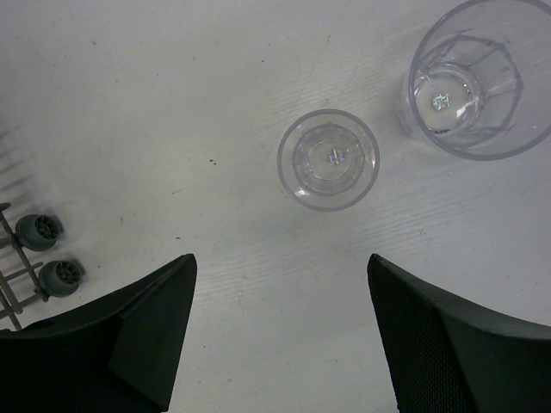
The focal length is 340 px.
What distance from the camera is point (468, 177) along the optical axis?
0.266 meters

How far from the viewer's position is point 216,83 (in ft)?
0.920

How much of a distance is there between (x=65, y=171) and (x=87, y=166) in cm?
2.4

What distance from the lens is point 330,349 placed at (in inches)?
12.07

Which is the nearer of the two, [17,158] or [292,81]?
[292,81]

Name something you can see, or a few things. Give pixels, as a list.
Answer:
- larger clear tumbler (478, 77)
- small clear glass (328, 160)

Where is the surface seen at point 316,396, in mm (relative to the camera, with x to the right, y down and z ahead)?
(32, 174, 316)

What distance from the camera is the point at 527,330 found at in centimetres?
6.9

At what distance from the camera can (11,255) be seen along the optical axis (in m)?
0.337

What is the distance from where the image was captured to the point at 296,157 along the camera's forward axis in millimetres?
281

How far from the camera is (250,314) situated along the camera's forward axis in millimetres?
311

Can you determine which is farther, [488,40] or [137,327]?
[488,40]

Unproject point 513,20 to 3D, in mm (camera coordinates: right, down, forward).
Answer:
(126, -104, 182)

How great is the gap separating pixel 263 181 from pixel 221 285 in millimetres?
103

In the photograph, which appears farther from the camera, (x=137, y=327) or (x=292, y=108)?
(x=292, y=108)

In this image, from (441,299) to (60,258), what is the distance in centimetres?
35.3

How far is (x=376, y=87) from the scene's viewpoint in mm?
264

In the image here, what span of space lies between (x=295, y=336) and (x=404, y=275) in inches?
8.43
